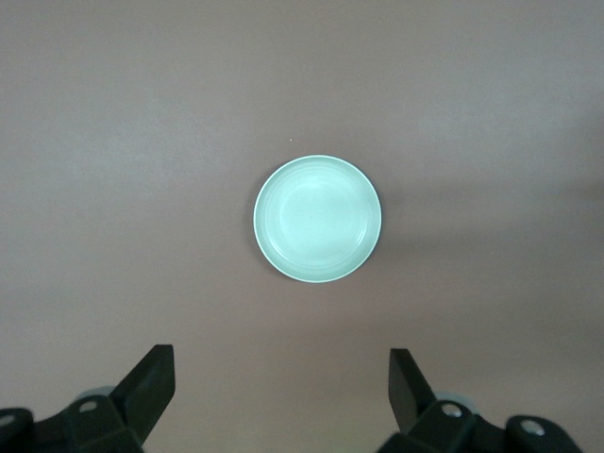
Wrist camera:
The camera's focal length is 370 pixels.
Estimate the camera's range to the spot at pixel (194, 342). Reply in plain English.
Approximately 560 millimeters.
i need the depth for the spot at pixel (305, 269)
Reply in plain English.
Maybe 537 millimeters.
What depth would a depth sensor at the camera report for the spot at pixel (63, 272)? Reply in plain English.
Maybe 543 millimeters.
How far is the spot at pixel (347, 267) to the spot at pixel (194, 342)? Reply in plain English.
261 millimeters
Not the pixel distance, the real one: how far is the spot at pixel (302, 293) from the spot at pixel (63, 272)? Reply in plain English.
Best guess: 358 millimeters.
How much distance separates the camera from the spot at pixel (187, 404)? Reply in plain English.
The spot at pixel (187, 404) sits about 578 millimeters away.
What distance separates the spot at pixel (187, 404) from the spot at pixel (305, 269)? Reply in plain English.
About 291 millimeters.
